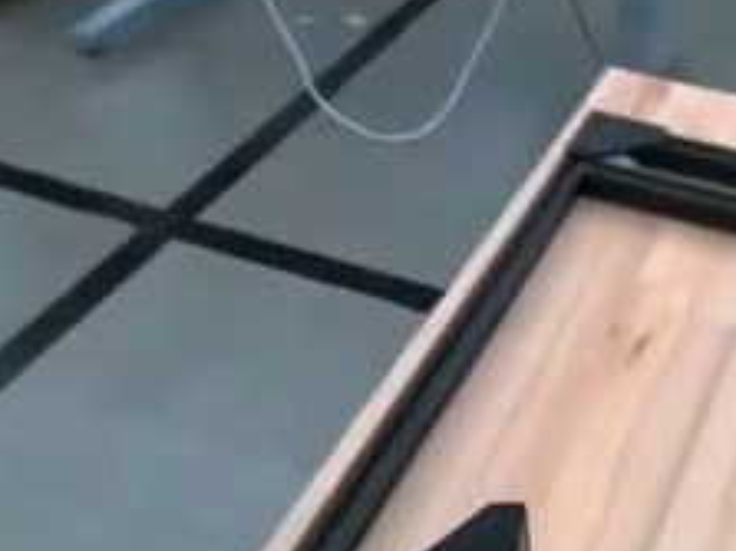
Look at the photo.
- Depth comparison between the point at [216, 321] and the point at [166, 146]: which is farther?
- I'd go with the point at [166, 146].
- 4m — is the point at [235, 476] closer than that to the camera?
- yes
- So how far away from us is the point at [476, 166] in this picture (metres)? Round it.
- 2.3m, roughly.
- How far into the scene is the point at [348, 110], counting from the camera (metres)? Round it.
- Its depth is about 2.5m.
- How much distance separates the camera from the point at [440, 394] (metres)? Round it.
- That's 0.6m.
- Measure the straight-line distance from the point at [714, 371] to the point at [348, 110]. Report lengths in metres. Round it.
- It comes to 2.0m.
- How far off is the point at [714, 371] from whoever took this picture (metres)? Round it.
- About 0.6m.
